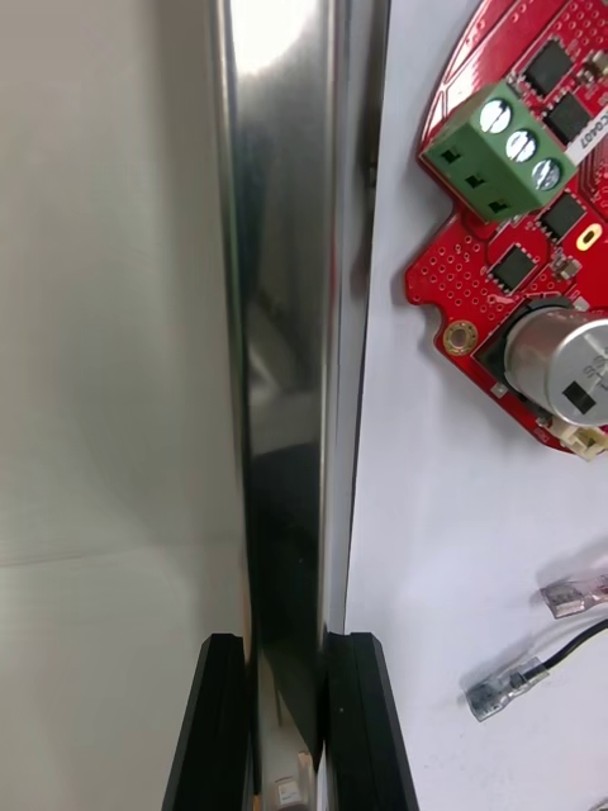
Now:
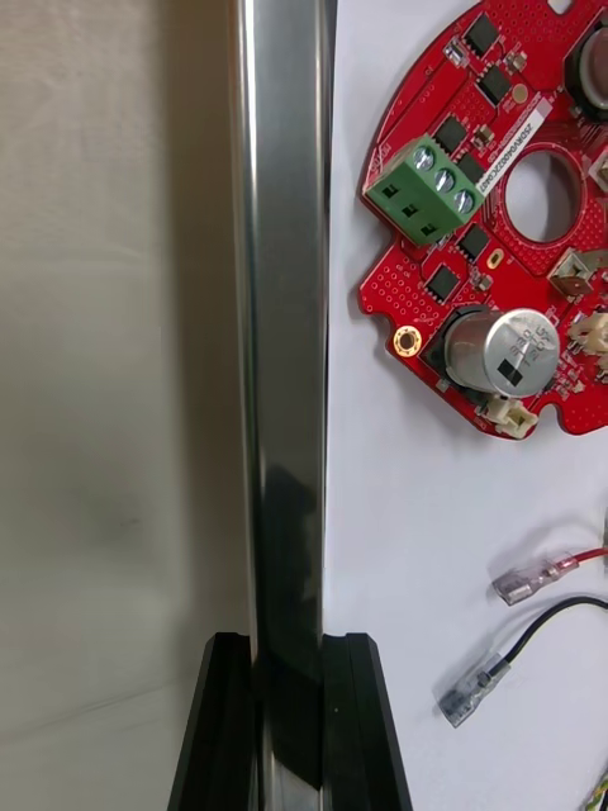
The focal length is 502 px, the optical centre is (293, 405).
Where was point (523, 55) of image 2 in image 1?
out of view
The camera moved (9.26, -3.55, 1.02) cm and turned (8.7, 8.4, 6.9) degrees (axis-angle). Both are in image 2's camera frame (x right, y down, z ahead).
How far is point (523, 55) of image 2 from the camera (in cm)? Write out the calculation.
Match in image 1: out of view, so can't triangulate
Depth by eye ≈ 10.8 cm
